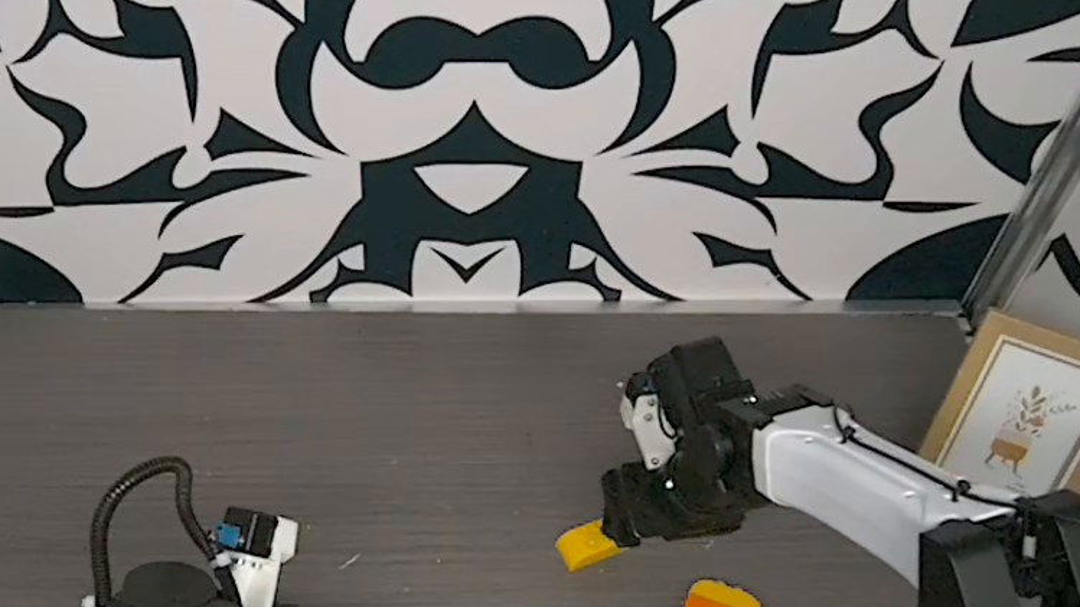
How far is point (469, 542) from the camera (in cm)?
103.5
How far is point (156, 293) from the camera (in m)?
1.261
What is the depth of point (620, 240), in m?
1.213
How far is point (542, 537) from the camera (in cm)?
102.8
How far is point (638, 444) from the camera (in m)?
0.935
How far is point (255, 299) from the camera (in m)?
1.270
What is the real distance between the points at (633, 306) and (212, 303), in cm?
48.8
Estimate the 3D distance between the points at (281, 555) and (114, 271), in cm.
58.9
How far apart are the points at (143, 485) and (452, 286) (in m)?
0.675
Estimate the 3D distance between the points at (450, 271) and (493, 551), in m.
0.357
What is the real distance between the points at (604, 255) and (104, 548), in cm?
74.9
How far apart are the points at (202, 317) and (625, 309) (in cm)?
48.6
